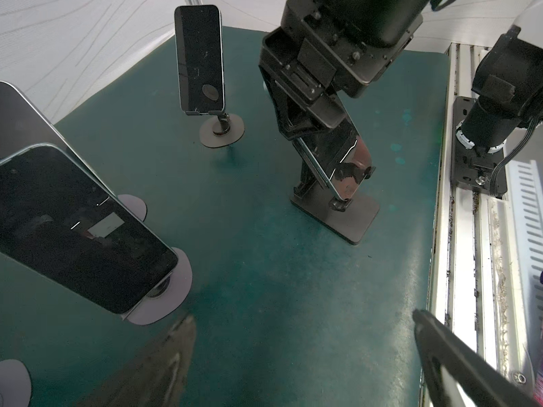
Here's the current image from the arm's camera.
**Question:** how far left-right is the round-based phone stand near <162, 301> relative to the hand
Options: right: 17 cm | left: 17 cm
**Answer:** left: 17 cm

**Question:** Tell me the distance from the viewpoint to the round-based phone stand near <162, 301>.
Options: 27 cm | 57 cm | 39 cm | 18 cm
**Answer:** 27 cm

